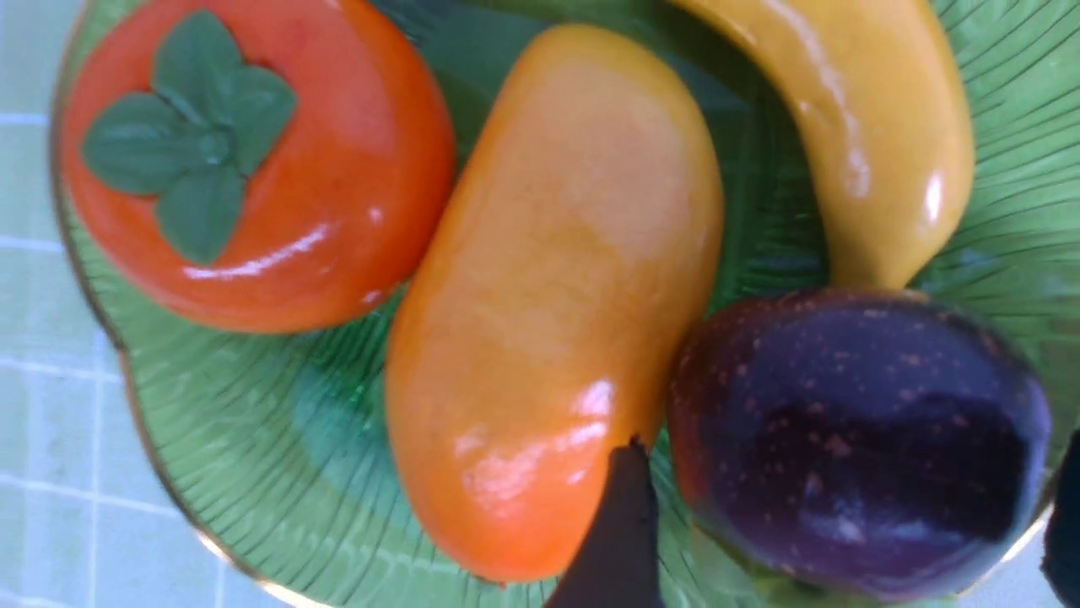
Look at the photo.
Q: To help a person at the camera spot the mangosteen, should I tell them it's right or left of the mango?
A: Right
Q: Is a leftward move in the image the correct choice for getting from the mangosteen to the mango?
A: Yes
